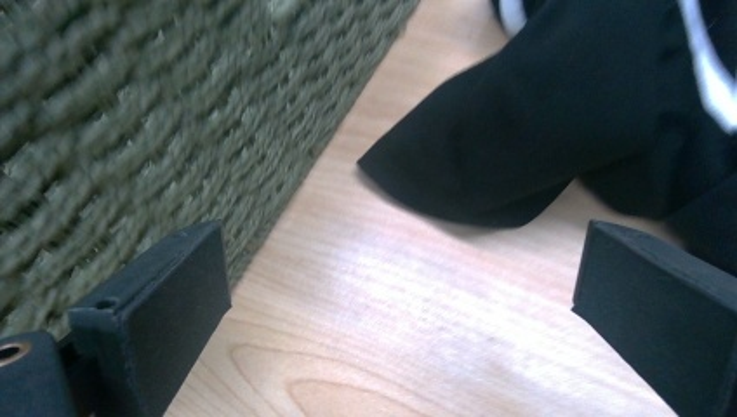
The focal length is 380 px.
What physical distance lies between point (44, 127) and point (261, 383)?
10.9cm

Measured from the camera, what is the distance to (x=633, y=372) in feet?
0.440

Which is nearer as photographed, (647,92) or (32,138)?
(32,138)

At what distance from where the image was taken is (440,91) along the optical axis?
0.555 feet

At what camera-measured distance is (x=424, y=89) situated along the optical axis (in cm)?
20.5

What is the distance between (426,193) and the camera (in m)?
0.163

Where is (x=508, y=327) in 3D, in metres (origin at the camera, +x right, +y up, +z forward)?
(0.055, -0.046, 0.145)

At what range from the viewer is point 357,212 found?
0.569ft

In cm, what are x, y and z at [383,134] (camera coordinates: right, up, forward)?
(0.8, 3.8, 19.3)

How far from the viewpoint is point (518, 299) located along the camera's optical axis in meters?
0.149

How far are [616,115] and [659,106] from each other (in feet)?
0.042

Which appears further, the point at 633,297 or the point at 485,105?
the point at 485,105

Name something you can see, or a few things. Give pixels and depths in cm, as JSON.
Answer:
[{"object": "basket wall", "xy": [157, 131], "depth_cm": 10.2}, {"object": "black cloth", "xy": [557, 131], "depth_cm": 13.2}]

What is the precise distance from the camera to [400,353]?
0.144 metres

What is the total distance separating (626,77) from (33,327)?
183 millimetres

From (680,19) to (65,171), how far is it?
192mm

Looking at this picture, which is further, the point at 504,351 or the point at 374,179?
the point at 374,179

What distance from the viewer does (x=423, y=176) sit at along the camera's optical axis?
16.2 centimetres
